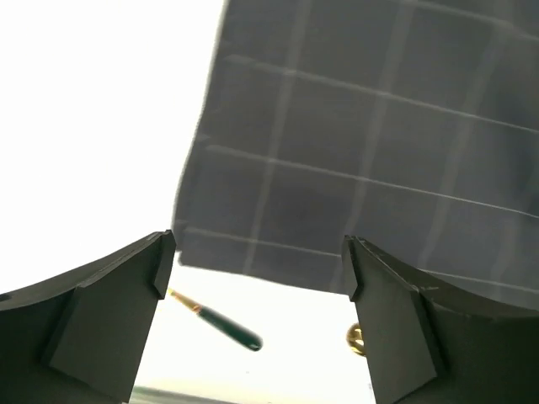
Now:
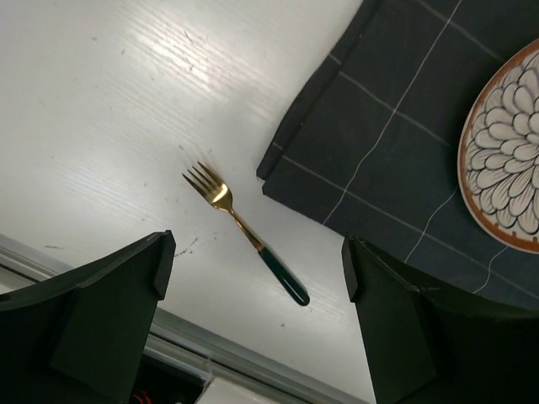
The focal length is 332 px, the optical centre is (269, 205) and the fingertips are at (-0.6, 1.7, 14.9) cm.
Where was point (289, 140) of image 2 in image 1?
[187, 214]
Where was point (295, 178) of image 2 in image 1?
[204, 243]
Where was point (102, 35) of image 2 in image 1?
out of view
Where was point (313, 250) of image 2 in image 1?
[248, 298]
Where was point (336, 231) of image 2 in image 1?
[259, 277]
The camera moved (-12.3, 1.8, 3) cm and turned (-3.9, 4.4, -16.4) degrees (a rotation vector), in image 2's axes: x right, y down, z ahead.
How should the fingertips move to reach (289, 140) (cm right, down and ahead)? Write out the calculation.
In image 1: (187, 214)
Lens distortion: small
Without the rotation = (187, 214) rotated by (3.9, -4.4, 16.4) degrees = (164, 164)
Shift in x = 164 - 289 = -125 px
Pixels from centre = 164 - 269 = -105 px
Depth = (focal length * move right - pixels from centre * move ahead) / shift = (332 * (-12.3) - (-105) * 3) / (-125) = (-4083.6 - (-315)) / (-125) = -3768.6 / (-125) = 30.1 cm
Right of the camera = (x - centre x) * depth / focal length = (289 - 269) * 30.1 / 332 = 1.8 cm
Down from the camera = (y - centre y) * depth / focal length = (140 - 205) * 30.1 / 332 = -5.9 cm
Offset = (right, down, depth) - fingertips = (1.8, -5.9, 30.1) - (-0.6, 1.7, 14.9) = (2.4, -7.6, 15.2) cm
Is that point where the fingertips would close? no
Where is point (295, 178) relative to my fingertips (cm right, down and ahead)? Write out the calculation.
In image 1: (204, 243)
Lens distortion: small
Without the rotation = (204, 243) rotated by (3.9, -4.4, 16.4) degrees = (173, 197)
Shift in x = 173 - 295 = -122 px
Pixels from centre = 173 - 269 = -96 px
Depth = (focal length * move right - pixels from centre * move ahead) / shift = (332 * (-12.3) - (-96) * 3) / (-122) = (-4083.6 - (-288)) / (-122) = -3795.6 / (-122) = 31.1 cm
Right of the camera = (x - centre x) * depth / focal length = (295 - 269) * 31.1 / 332 = 2.4 cm
Down from the camera = (y - centre y) * depth / focal length = (178 - 205) * 31.1 / 332 = -2.5 cm
Offset = (right, down, depth) - fingertips = (2.4, -2.5, 31.1) - (-0.6, 1.7, 14.9) = (3.0, -4.2, 16.2) cm
Is that point where the fingertips would close? no
